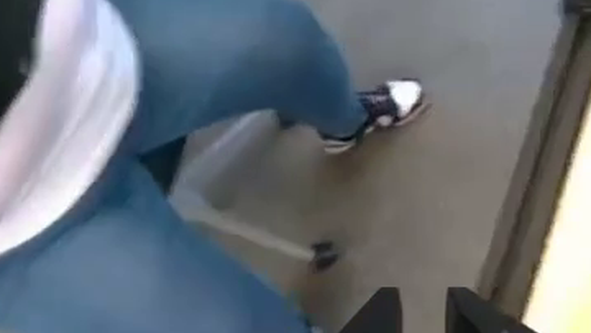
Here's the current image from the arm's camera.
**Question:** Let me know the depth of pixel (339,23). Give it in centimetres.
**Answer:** 133.2 centimetres

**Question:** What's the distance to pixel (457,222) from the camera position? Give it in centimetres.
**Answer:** 99.6 centimetres

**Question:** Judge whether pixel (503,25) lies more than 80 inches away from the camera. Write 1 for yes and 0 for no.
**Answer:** 0

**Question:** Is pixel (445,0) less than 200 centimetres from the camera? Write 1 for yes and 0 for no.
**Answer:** 1

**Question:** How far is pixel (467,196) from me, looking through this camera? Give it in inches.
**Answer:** 39.5 inches

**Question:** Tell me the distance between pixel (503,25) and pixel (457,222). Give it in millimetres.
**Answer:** 431 millimetres

